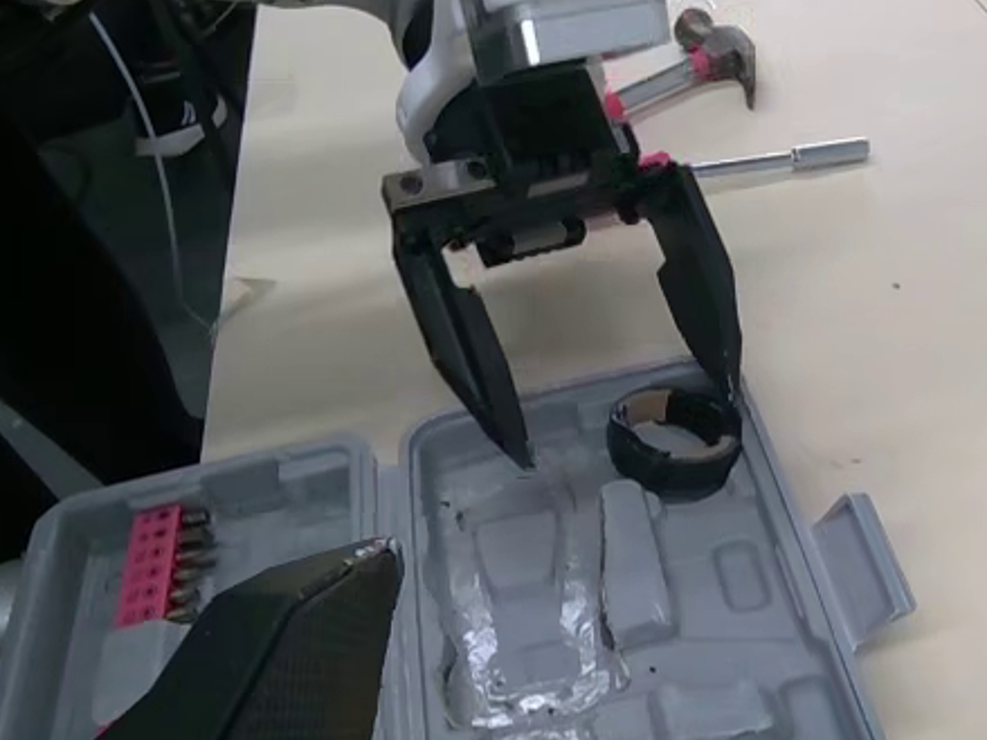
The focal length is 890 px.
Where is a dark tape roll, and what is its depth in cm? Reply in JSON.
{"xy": [680, 475], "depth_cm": 27.9}
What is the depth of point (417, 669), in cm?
25.7
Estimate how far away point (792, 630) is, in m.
0.252
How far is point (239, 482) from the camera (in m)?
0.302
